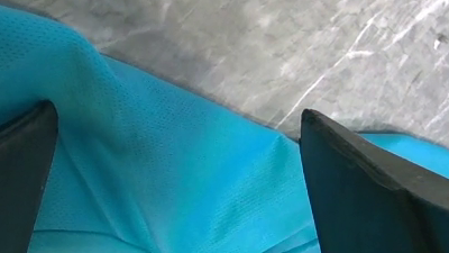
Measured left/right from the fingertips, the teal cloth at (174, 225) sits 0.003 m to the left.
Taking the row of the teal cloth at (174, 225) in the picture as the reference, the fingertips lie above it.
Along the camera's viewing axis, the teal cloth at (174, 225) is 0.200 m out.
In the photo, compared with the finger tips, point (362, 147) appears lower.
